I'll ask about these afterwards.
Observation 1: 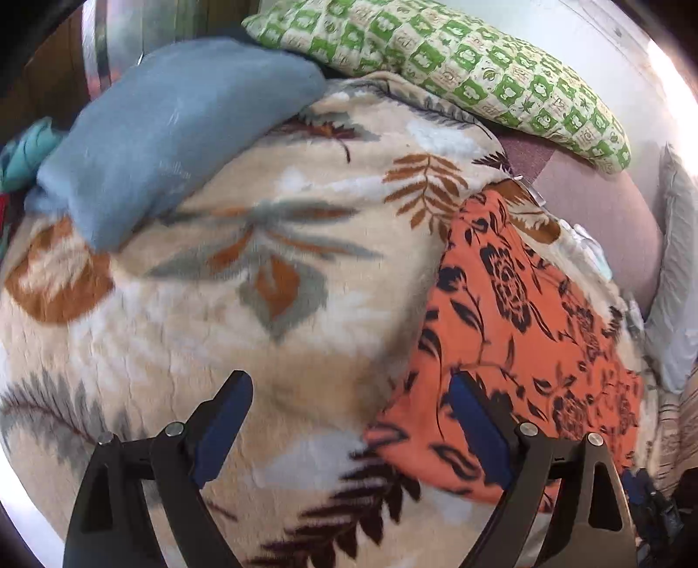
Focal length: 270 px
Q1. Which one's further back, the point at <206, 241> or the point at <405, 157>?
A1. point at <405, 157>

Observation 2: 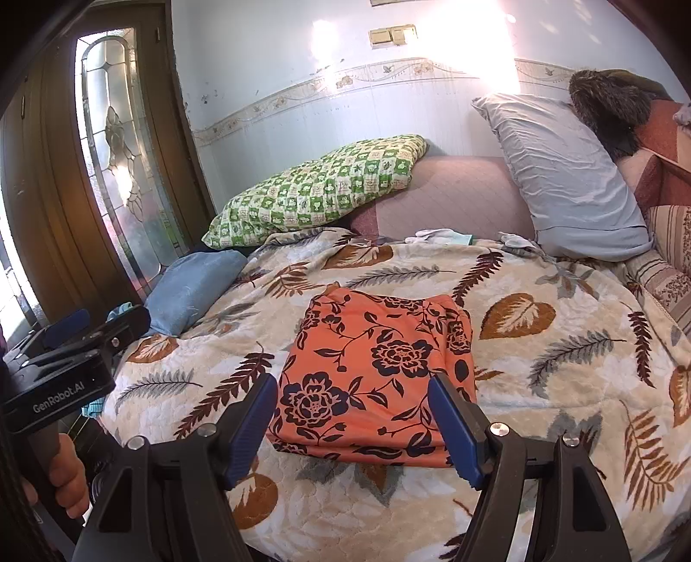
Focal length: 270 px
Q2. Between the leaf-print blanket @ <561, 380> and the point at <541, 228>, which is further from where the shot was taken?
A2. point at <541, 228>

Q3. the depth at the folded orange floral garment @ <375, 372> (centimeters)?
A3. 30.6

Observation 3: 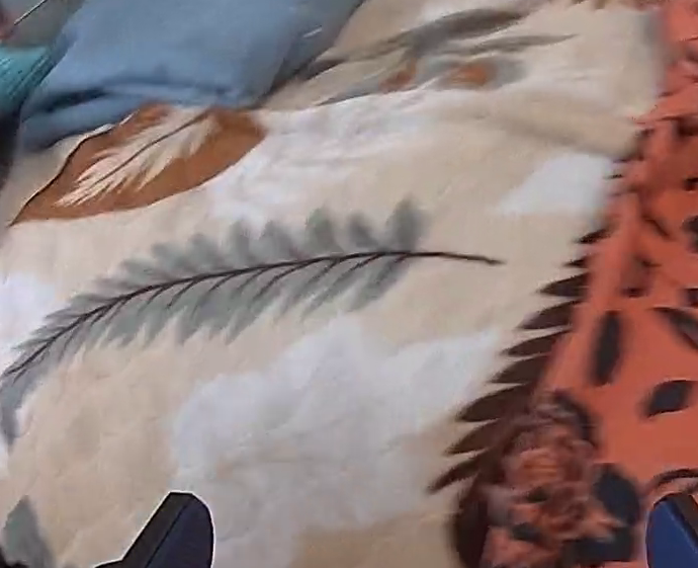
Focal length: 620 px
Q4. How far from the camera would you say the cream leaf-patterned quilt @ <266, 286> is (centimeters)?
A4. 27.4

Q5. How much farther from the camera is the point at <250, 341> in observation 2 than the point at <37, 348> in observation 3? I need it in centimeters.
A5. 17.0

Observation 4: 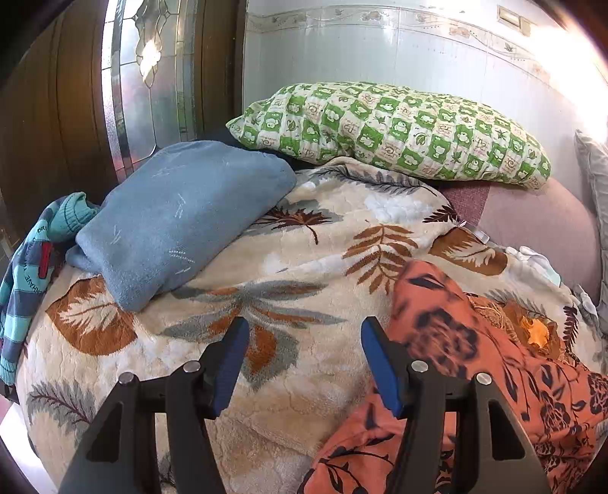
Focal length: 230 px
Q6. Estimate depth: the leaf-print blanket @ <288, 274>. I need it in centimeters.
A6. 24.5

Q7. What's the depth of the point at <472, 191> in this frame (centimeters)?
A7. 37.5

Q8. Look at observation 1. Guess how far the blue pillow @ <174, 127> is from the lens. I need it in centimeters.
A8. 14.8

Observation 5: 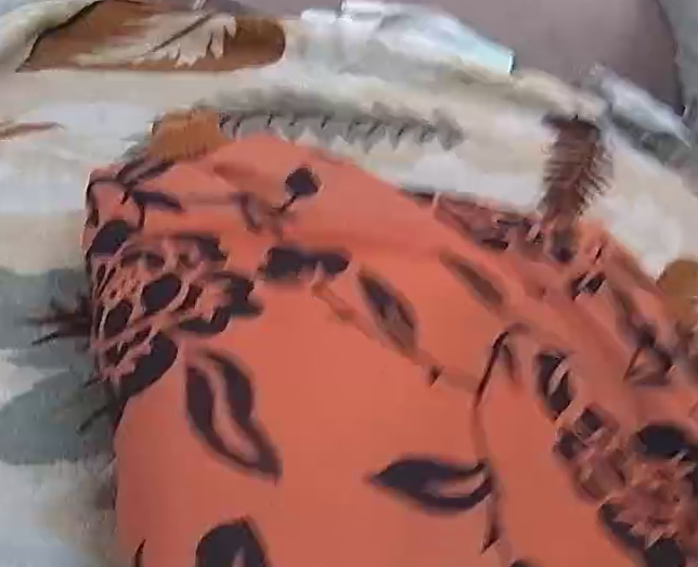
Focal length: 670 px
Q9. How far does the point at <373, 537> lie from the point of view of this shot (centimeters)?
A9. 12.8

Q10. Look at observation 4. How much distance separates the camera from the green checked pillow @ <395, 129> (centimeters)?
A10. 32.9

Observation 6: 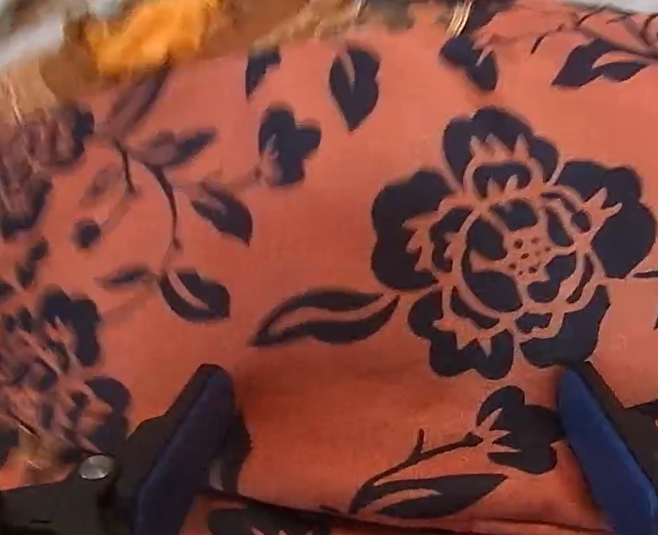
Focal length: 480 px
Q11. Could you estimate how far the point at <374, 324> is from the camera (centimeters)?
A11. 11.8

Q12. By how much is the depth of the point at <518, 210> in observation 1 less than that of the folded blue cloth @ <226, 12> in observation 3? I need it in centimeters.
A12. 6.2

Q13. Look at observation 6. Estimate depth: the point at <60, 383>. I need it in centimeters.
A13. 13.5

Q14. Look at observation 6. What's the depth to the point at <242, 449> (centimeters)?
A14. 11.2

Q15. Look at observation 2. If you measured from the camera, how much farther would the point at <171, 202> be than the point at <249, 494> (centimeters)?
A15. 75.8

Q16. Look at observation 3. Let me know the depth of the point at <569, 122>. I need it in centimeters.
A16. 29.2

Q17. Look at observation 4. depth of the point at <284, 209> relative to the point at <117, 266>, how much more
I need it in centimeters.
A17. 16.3

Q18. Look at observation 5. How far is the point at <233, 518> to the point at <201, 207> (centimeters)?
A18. 10.3

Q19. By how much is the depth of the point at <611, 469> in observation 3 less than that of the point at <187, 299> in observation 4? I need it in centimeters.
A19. 3.4

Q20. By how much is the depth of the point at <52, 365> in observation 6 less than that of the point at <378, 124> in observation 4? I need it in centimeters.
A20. 19.7

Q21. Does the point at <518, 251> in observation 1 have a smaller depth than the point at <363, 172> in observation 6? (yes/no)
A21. No

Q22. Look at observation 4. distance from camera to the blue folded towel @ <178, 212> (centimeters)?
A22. 24.2

